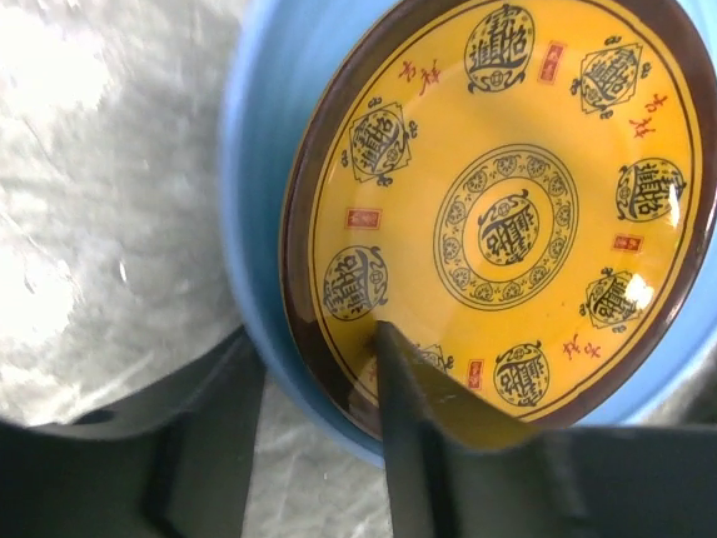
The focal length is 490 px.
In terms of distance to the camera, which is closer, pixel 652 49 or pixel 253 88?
pixel 253 88

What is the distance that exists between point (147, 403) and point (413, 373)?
5.0 centimetres

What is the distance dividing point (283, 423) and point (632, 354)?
0.129 m

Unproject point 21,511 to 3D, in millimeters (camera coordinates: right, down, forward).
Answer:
(-28, 20, 39)

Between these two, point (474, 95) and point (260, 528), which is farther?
point (260, 528)

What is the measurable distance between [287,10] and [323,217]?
0.171 ft

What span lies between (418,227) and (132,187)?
82mm

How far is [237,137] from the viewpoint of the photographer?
12.5cm

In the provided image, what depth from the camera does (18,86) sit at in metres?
0.115

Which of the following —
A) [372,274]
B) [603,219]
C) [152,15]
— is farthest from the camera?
[603,219]

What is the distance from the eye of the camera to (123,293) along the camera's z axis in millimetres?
137

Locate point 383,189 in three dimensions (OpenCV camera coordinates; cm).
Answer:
(0.7, -2.3, 14.0)

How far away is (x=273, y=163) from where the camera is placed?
0.427ft

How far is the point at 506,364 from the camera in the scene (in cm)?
17.0

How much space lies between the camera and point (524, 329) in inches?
6.71

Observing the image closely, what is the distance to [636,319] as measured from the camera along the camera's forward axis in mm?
179

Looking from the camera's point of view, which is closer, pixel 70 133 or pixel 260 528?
pixel 70 133

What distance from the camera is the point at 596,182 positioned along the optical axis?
16.3 cm

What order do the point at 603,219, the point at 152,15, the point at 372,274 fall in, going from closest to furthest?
the point at 152,15, the point at 372,274, the point at 603,219

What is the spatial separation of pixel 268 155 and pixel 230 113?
0.014 meters

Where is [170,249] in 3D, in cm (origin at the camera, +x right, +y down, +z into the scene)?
(-5.4, -0.6, 13.8)

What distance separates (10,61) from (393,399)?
11.8 centimetres

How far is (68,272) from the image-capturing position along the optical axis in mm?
130
